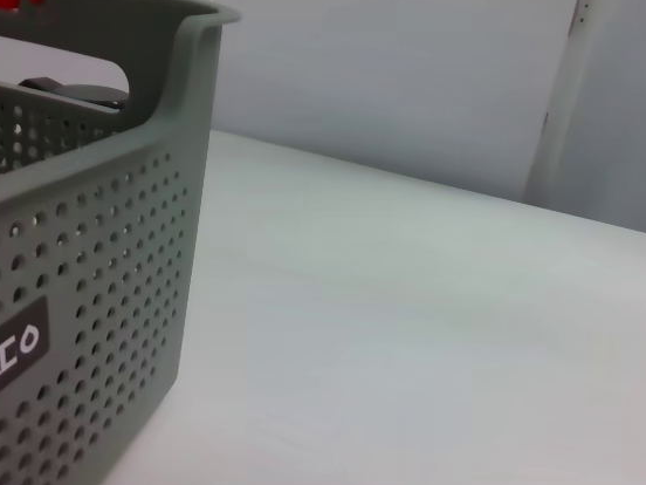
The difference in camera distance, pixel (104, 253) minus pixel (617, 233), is -48 centimeters.
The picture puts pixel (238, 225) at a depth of 60 centimeters.
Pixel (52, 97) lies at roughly 38 centimeters from the camera.
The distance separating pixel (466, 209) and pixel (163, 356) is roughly 46 centimeters.
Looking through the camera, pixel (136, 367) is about 30 centimeters away.
